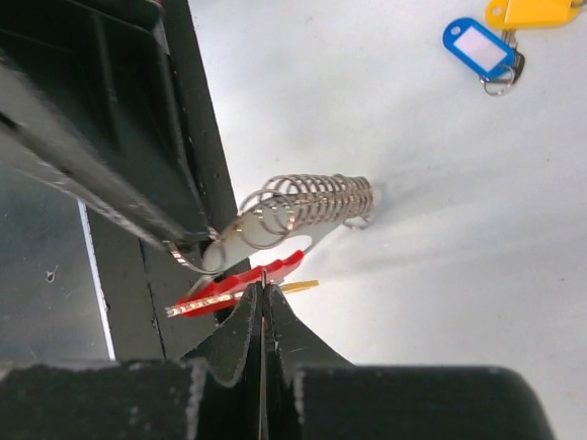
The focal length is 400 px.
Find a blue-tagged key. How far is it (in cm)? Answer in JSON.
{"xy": [480, 50], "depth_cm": 24.6}
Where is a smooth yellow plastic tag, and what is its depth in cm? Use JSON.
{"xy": [504, 14], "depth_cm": 24.1}
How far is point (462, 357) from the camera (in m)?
0.26
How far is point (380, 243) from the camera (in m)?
0.28
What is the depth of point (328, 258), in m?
0.29
